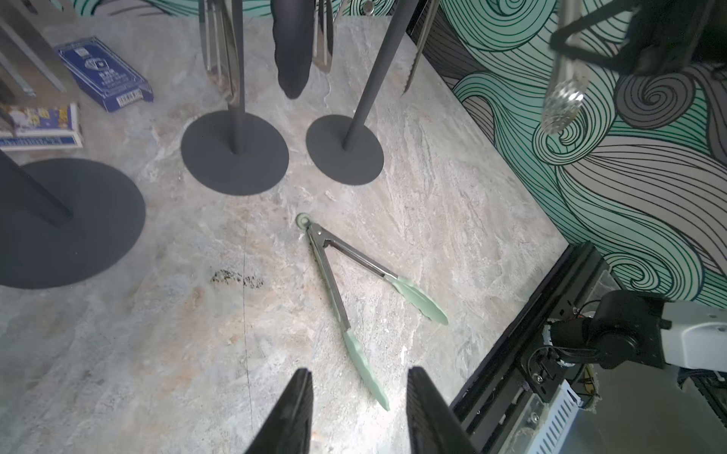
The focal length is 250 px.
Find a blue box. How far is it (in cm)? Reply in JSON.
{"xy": [109, 81], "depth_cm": 32.5}
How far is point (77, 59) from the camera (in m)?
0.320
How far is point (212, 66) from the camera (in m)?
0.171
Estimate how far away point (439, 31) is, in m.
0.697
